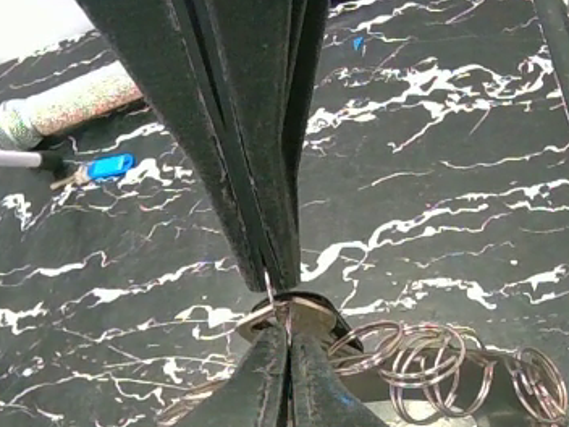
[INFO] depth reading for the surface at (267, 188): 5 inches
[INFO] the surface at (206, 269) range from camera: 19 inches
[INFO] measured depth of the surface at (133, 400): 17 inches
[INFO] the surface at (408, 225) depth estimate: 17 inches
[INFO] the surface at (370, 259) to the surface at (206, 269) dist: 5 inches
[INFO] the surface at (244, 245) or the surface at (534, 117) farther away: The surface at (534, 117)
